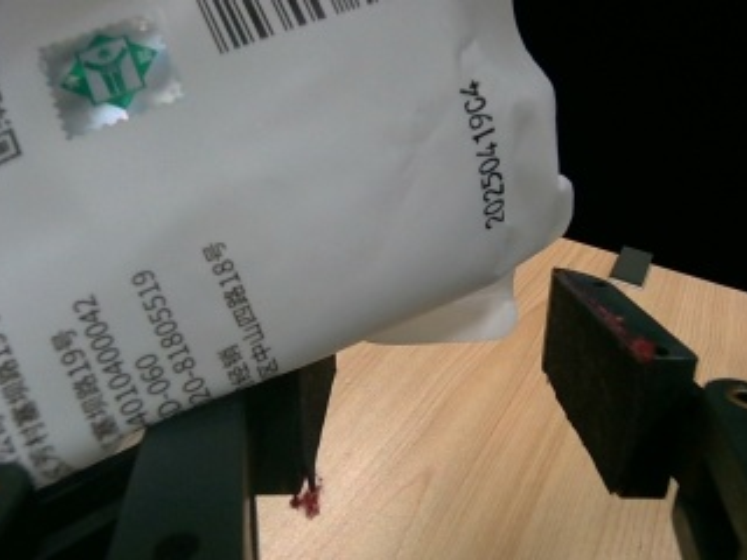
Camera-to-white packet range? A rough figure will do. Answer in a sentence. The white packet is at a depth of 5 cm.
What's the depth to the small grey tag @ 108,71? A rough figure will do. Answer in a sentence. The small grey tag @ 108,71 sits 5 cm from the camera.
